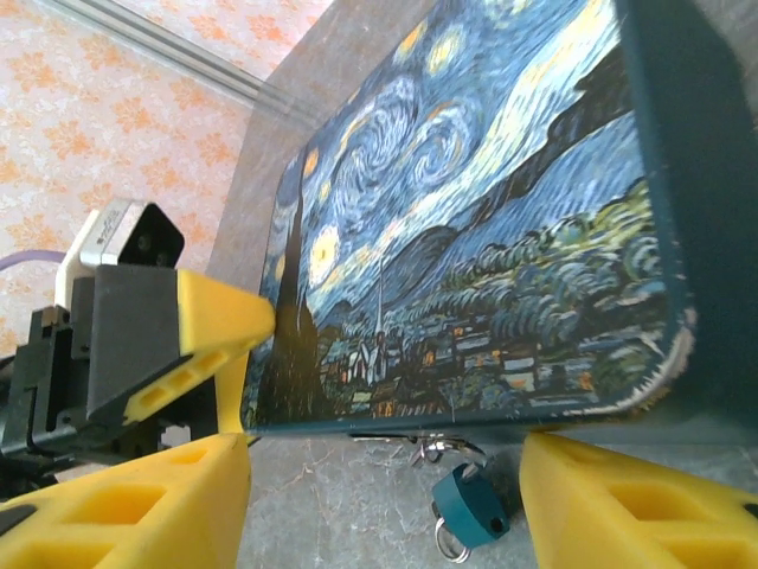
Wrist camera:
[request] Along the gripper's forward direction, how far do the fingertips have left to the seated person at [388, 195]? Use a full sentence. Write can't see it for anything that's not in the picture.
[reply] can't see it
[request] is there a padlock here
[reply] yes
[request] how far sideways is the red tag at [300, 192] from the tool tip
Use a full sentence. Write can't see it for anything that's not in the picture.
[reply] can't see it
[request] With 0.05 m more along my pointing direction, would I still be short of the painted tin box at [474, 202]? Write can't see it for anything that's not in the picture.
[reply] no
